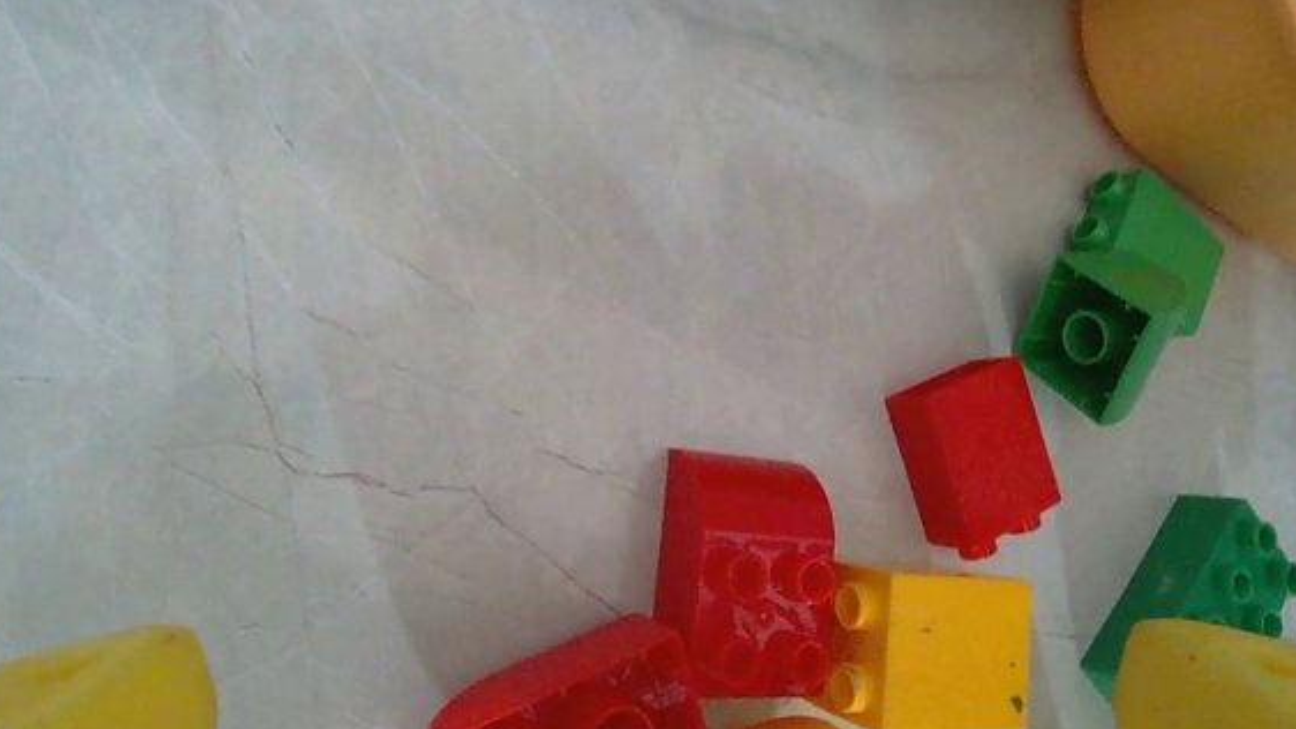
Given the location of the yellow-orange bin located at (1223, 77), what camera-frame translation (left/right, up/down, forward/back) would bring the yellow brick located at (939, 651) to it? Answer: 83 millimeters to the right; 127 millimeters up; 40 millimeters forward
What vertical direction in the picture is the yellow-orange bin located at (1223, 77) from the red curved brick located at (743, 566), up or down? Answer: up
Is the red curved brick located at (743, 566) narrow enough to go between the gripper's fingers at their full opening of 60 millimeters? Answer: yep
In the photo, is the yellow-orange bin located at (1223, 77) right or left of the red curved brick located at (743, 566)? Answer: right
